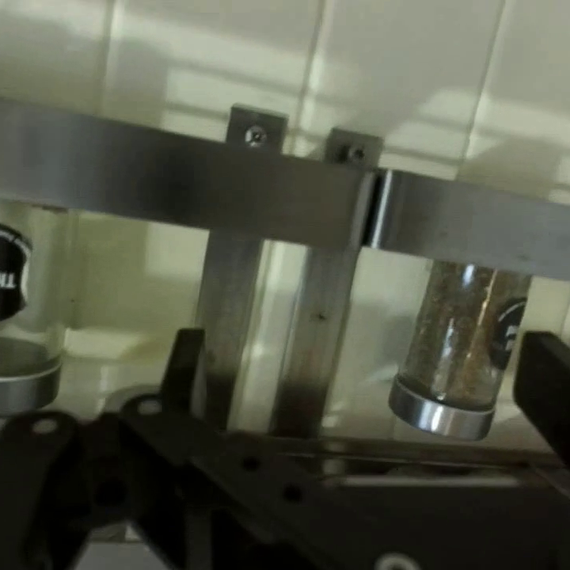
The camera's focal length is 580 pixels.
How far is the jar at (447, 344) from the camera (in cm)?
23.1
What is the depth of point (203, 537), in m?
0.099
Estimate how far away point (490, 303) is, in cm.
23.2
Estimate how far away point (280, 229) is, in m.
0.170
